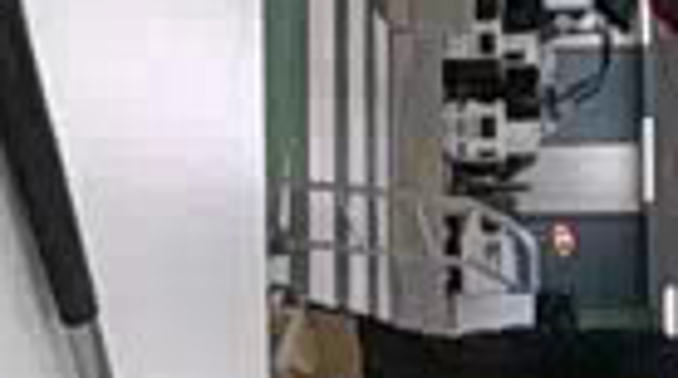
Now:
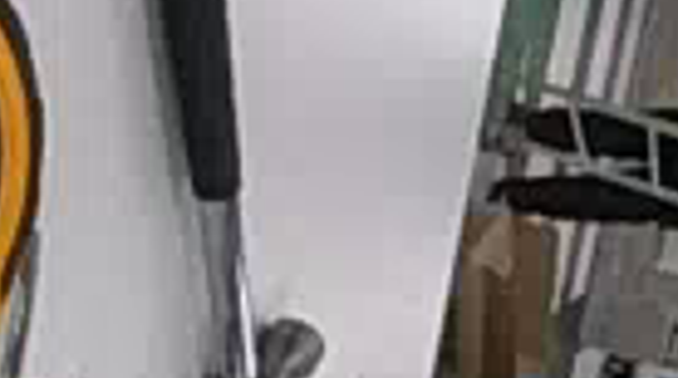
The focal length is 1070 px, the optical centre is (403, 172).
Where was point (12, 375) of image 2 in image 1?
out of view
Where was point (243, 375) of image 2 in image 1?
out of view
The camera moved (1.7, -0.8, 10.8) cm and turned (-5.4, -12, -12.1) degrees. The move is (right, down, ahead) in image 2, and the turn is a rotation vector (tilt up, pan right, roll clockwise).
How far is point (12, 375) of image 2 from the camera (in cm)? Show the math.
Same point in image 1: out of view, so can't triangulate
Estimated depth ≈ 26.3 cm
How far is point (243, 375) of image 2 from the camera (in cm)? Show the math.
Same point in image 1: out of view, so can't triangulate
Estimated depth ≈ 37.3 cm
